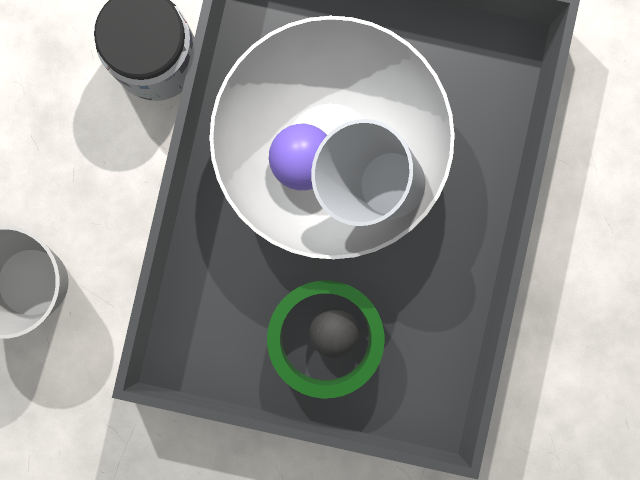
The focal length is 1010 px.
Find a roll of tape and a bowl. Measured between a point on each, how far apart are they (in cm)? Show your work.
Roll of tape: at (333, 384), depth ≈ 83.6 cm
Bowl: at (325, 95), depth ≈ 88.8 cm
Gap in the image plane ≈ 24.6 cm
Depth gap = 88.8 - 83.6 = 5.2 cm
Straight-line distance = √(gap in the image plane² + depth gap²) = √(24.6² + 5.2²) = 25.1 cm
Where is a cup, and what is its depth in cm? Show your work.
Position in the image: (366, 174)
Edge pixels: (312, 185), (416, 159)
Apparent span = √((416 - 312)² + (185 - 159)²) = 107 px
True span ≈ 8.5 cm
Depth = focal length × true span / apparent span = 1010 × 8.5 / 107 = 80.2 cm
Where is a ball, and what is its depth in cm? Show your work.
Position in the image: (295, 155)
Edge pixels: (286, 186), (302, 124)
Apparent span = √((302 - 286)² + (186 - 124)²) = 64 px
True span ≈ 5.3 cm
Depth = focal length × true span / apparent span = 1010 × 5.3 / 64 = 83.6 cm
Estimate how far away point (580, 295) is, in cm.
88.9
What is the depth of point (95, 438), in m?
0.882
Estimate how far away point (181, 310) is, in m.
0.885
